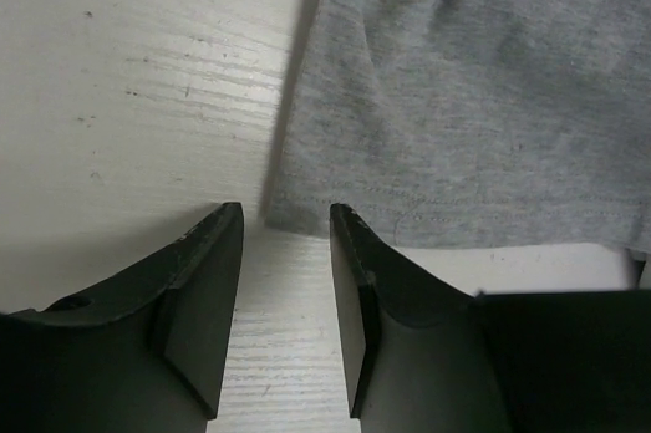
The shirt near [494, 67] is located 4 in from the end effector's fingertips.
